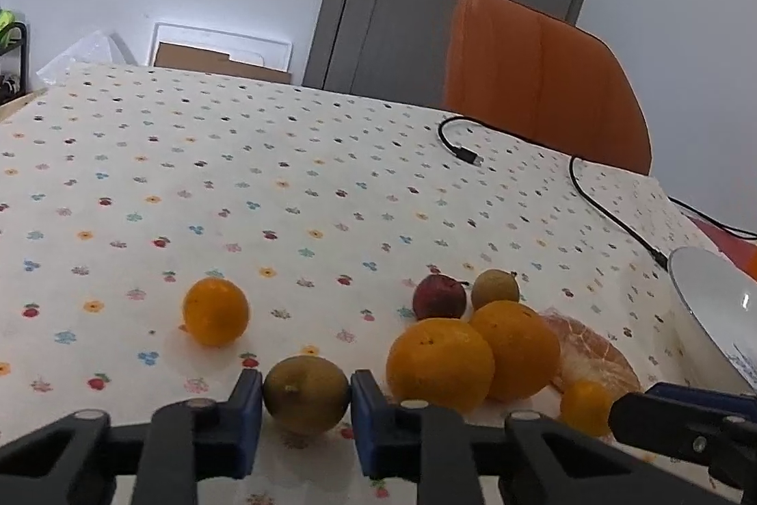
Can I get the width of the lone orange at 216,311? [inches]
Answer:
1.0 inches.
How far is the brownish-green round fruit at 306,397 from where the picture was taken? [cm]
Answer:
14.1 centimetres.
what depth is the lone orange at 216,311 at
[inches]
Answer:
7.2 inches.
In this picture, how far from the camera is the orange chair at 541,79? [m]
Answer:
0.674 metres.
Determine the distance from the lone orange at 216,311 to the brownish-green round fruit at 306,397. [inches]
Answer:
2.2 inches.
